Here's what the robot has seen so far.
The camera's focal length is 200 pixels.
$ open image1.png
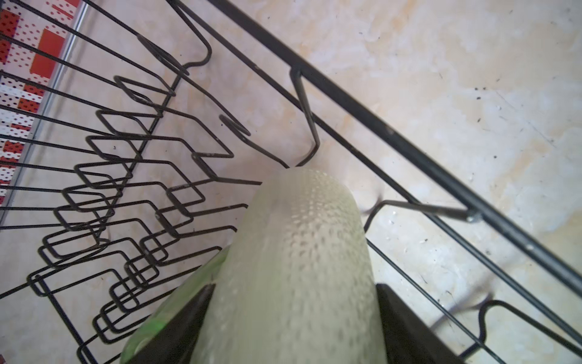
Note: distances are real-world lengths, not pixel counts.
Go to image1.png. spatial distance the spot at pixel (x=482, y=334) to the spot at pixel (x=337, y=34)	26.6 centimeters
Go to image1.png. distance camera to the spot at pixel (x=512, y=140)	15.4 centimeters
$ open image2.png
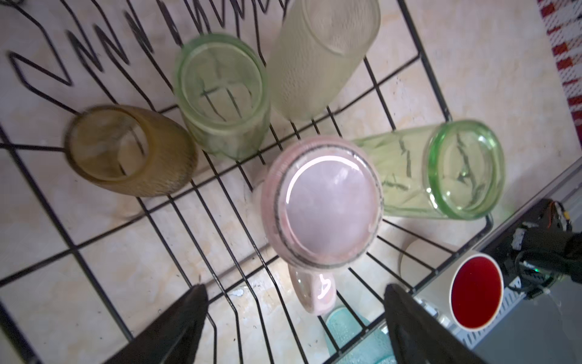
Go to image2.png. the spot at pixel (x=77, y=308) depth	20.9 centimeters
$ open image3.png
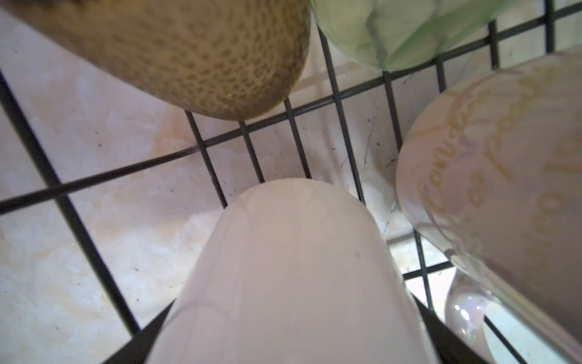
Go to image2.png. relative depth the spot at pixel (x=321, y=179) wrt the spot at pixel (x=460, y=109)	-21.1 centimeters
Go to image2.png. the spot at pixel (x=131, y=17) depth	21.8 centimeters
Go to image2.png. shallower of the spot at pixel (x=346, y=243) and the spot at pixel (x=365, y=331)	the spot at pixel (x=346, y=243)
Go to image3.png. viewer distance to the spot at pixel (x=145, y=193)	14.0 centimeters
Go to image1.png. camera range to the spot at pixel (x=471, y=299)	16.8 centimeters
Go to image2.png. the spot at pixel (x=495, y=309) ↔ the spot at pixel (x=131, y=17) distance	52.1 centimeters
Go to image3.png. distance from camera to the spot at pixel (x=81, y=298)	16.0 centimeters
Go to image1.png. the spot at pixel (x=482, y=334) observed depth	16.6 centimeters
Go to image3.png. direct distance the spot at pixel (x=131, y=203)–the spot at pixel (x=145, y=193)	1.3 centimeters
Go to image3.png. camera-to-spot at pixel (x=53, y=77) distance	12.6 centimeters
